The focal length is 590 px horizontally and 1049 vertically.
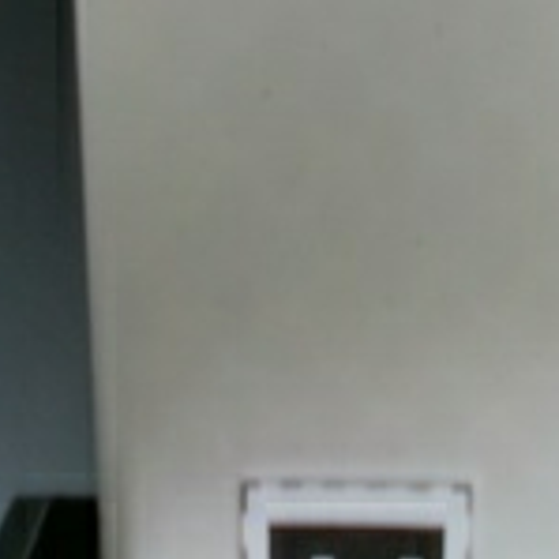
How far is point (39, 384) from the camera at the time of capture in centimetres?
12.5

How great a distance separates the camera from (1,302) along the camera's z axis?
0.403 ft

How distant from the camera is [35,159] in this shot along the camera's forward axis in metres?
0.119

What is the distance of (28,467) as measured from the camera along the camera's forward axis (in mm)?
127

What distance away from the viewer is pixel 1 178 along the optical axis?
119 mm

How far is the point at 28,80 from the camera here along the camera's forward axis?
0.117 meters

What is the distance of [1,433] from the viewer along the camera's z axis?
12.7 centimetres

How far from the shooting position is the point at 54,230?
0.397ft
